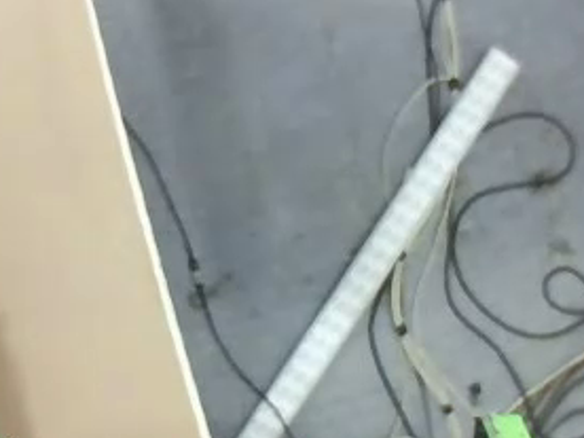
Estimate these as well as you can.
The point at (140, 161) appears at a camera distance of 129.4 cm.
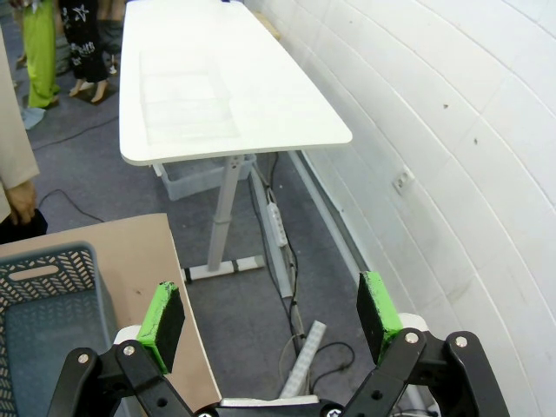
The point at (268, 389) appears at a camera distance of 120.3 cm.
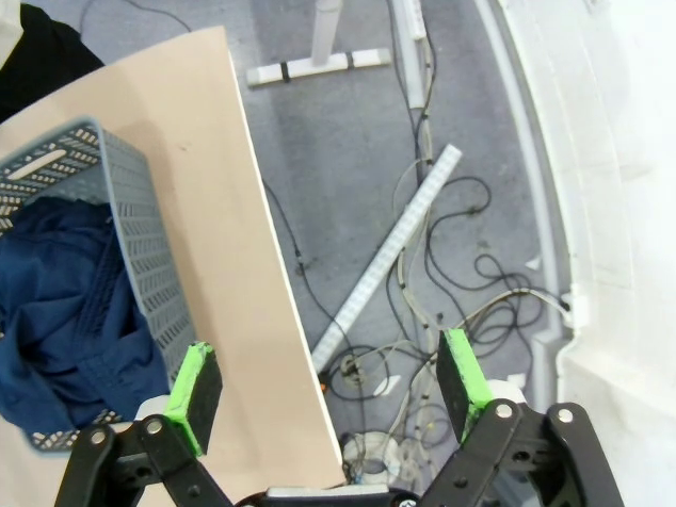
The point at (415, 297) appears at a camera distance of 136.5 cm.
